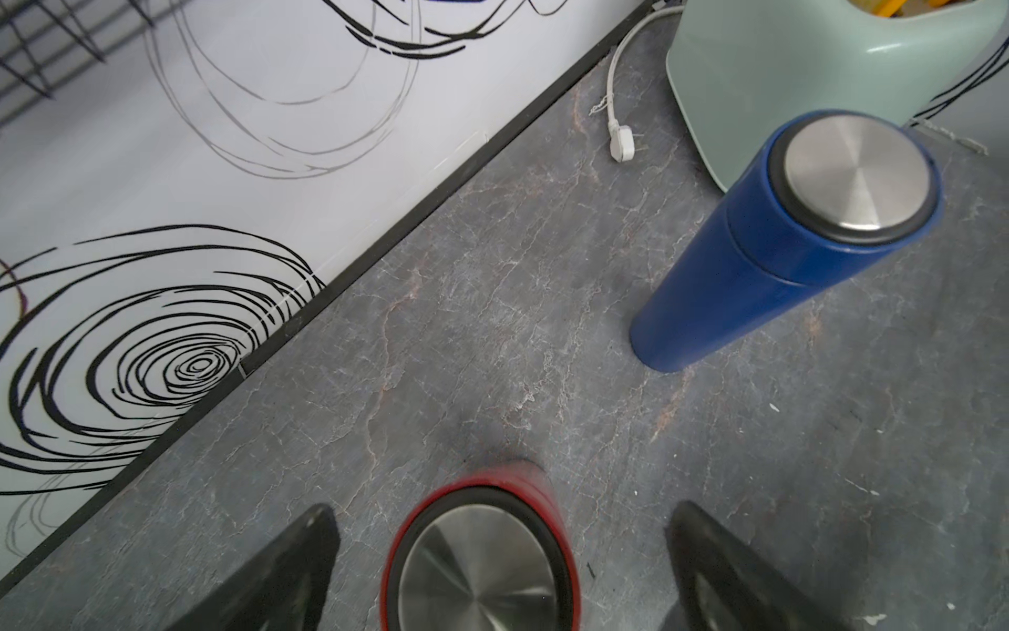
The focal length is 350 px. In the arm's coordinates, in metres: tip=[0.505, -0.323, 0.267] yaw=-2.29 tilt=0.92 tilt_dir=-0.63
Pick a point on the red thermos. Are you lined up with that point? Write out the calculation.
Red thermos: at (480, 573)
Where the gripper would land if it went straight down: (509, 515)
Error right in the image ≈ -0.009 m
Error up in the image ≈ -0.015 m
Image right, in the arm's axes = (cos(yaw), sin(yaw)) = (cos(-2.29), sin(-2.29)) = (-0.659, -0.752)
Image up, in the arm's axes = (-sin(yaw), cos(yaw)) = (0.752, -0.659)
Move = error right × image right + error up × image up = -0.009 × (-0.659, -0.752) + (-0.015) × (0.752, -0.659) = (-0.005, 0.017) m
Goal = tip + move = (0.505, -0.323) + (-0.005, 0.017) = (0.500, -0.306) m
Distance to move = √((-0.005)² + 0.017²) = 0.018 m
Lined up (within 0.02 m)? 0.018 < 0.02, so yes
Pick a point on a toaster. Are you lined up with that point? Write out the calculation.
Toaster: at (792, 71)
Where the gripper would land if it went straight down: (509, 515)
Error right in the image ≈ 0.211 m
Error up in the image ≈ 0.277 m
Image right, in the arm's axes = (cos(yaw), sin(yaw)) = (cos(-2.29), sin(-2.29)) = (-0.659, -0.752)
Image up, in the arm's axes = (-sin(yaw), cos(yaw)) = (0.752, -0.659)
Move = error right × image right + error up × image up = 0.211 × (-0.659, -0.752) + 0.277 × (0.752, -0.659) = (0.069, -0.341) m
Goal = tip + move = (0.505, -0.323) + (0.069, -0.341) = (0.574, -0.664) m
Distance to move = √(0.069² + (-0.341)²) = 0.348 m
Lined up (within 0.02 m)? 0.348 ≥ 0.02, so no
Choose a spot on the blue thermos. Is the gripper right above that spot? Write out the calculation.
Blue thermos: at (763, 262)
Where the gripper would land if it went straight down: (509, 515)
Error right in the image ≈ 0.113 m
Error up in the image ≈ 0.092 m
Image right, in the arm's axes = (cos(yaw), sin(yaw)) = (cos(-2.29), sin(-2.29)) = (-0.659, -0.752)
Image up, in the arm's axes = (-sin(yaw), cos(yaw)) = (0.752, -0.659)
Move = error right × image right + error up × image up = 0.113 × (-0.659, -0.752) + 0.092 × (0.752, -0.659) = (-0.005, -0.146) m
Goal = tip + move = (0.505, -0.323) + (-0.005, -0.146) = (0.500, -0.469) m
Distance to move = √((-0.005)² + (-0.146)²) = 0.146 m
Lined up (within 0.02 m)? 0.146 ≥ 0.02, so no
